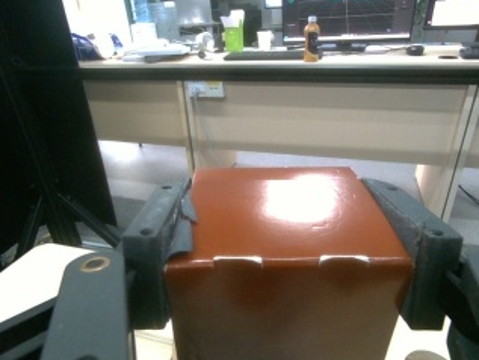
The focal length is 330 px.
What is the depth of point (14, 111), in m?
1.128
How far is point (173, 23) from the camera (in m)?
3.538
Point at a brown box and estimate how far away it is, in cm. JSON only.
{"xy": [287, 283], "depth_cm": 7.8}
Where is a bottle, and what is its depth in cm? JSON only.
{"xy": [312, 29], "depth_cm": 125.4}
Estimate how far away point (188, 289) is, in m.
0.078
